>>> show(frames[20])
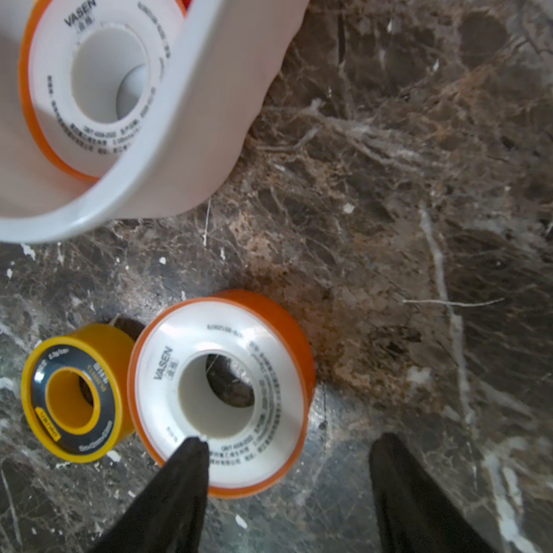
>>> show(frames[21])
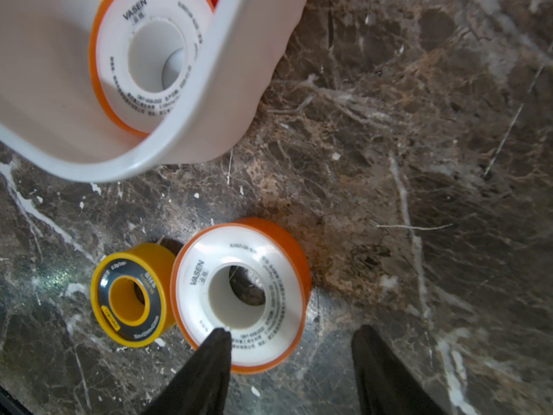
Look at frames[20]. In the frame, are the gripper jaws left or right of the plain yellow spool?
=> Right.
